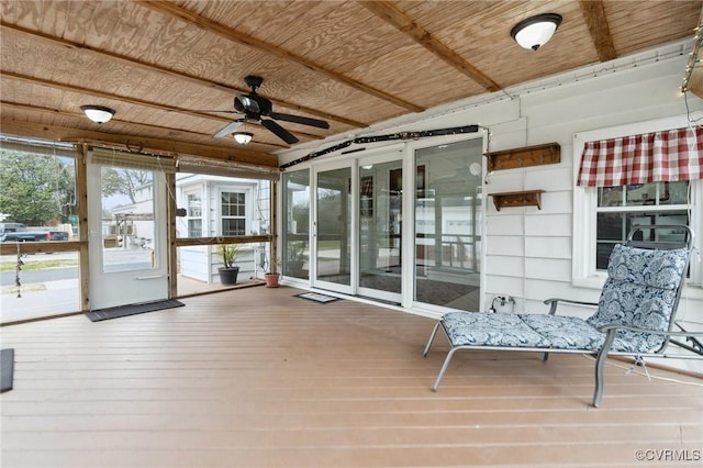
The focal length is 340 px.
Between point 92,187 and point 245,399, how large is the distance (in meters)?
3.96

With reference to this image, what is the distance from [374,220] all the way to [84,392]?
3.73m

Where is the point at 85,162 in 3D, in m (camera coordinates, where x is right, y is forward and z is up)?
(-3.52, 4.53, 0.95)

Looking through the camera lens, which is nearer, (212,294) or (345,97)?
(345,97)

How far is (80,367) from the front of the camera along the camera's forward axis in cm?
278

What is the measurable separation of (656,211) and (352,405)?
9.57ft

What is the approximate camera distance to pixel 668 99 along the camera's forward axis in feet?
8.85

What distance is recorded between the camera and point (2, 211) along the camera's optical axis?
13.5ft

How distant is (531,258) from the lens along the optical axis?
344cm

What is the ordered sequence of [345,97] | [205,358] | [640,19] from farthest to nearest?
[345,97], [205,358], [640,19]

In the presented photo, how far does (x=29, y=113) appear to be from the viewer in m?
3.89

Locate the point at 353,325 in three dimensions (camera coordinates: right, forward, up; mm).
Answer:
(19, 3947, -1055)

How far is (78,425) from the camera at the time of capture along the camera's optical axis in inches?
78.3

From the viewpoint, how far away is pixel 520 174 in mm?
3508

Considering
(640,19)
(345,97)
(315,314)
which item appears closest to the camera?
(640,19)

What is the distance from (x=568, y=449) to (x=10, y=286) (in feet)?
19.5

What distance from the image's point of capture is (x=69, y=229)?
4488mm

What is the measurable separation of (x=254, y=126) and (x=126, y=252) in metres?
2.57

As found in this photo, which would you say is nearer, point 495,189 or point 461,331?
point 461,331

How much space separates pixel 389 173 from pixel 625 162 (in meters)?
2.66

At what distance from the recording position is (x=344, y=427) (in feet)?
6.51

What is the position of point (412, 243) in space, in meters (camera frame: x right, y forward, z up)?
(0.79, 4.47, -0.12)

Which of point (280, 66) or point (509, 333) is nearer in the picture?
point (509, 333)
